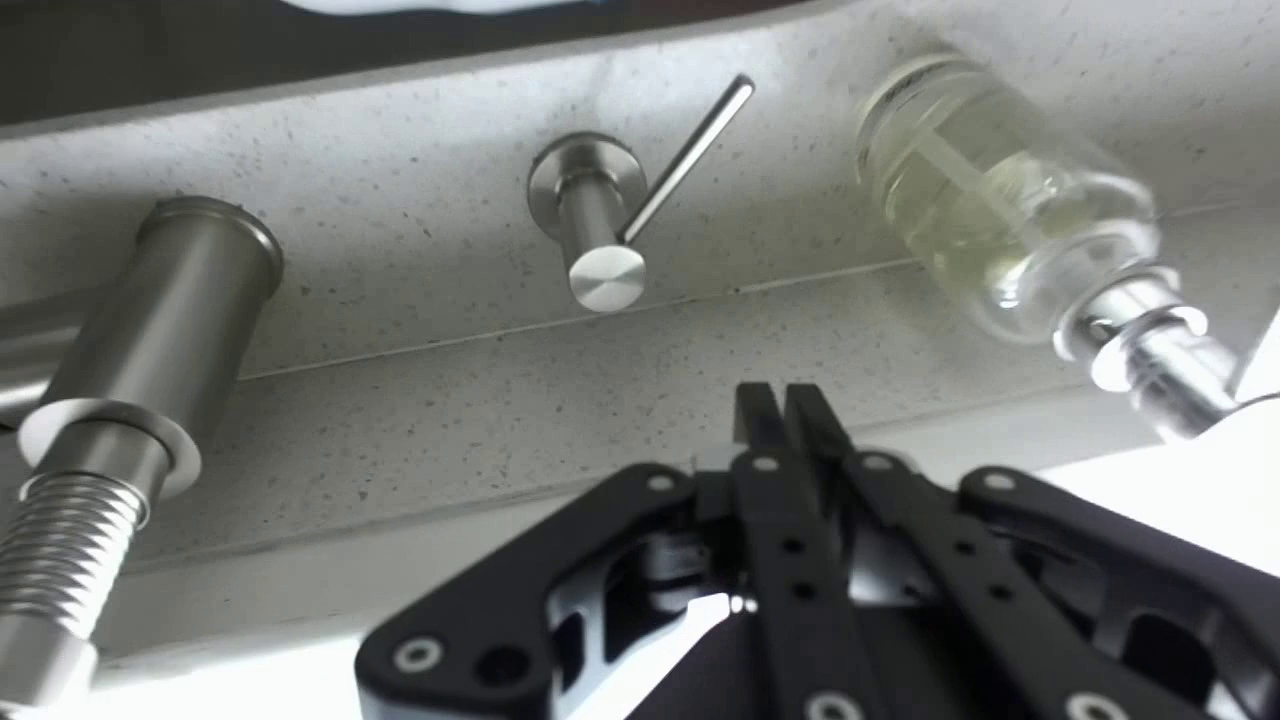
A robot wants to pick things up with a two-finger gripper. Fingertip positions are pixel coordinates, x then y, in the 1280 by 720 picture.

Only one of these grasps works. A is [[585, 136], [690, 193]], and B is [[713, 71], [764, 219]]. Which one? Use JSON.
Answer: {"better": "A", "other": "off_balance"}

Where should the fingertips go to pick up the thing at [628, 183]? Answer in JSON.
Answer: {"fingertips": [[501, 227], [707, 179]]}

